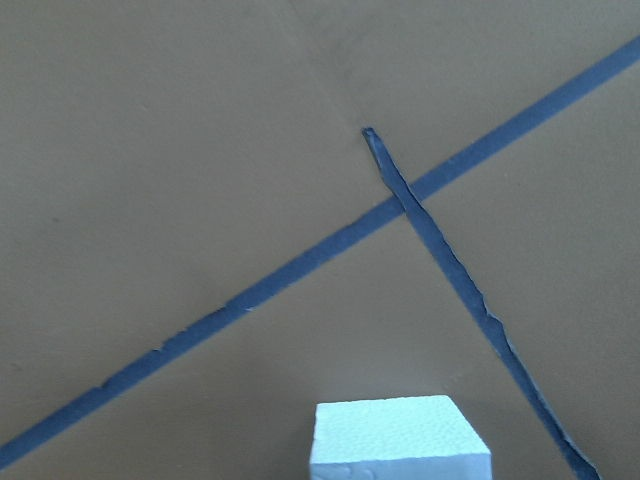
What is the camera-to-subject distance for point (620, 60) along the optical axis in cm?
21.4

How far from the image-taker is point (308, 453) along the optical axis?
0.211 meters

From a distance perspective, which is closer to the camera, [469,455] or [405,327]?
[469,455]

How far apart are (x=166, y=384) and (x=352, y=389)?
0.281ft

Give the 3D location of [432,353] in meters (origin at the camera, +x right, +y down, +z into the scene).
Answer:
(0.051, 0.050, 0.211)

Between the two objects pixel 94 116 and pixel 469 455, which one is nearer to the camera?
pixel 469 455

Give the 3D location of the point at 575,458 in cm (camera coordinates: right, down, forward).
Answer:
(11.5, 9.7, 20.8)

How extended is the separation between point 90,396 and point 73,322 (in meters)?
0.035

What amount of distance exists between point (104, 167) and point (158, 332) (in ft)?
0.267

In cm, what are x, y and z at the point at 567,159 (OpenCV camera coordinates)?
(11.3, -3.8, 21.3)

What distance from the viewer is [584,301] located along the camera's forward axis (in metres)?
0.211

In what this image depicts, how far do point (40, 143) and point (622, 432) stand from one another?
0.983 feet

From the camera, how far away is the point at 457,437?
0.164 m

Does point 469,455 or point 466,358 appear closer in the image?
point 469,455

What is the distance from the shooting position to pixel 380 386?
211 mm

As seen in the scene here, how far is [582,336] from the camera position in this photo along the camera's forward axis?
0.210 metres

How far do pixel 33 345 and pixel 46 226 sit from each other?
0.056 m

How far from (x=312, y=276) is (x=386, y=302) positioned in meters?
0.036

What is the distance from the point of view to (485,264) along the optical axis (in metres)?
0.212

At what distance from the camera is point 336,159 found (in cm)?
21.6

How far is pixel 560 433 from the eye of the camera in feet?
0.685
